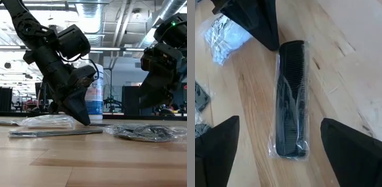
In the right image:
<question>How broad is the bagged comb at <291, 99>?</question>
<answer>approximately 1.3in</answer>
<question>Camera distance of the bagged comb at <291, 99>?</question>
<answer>approximately 6.7in</answer>
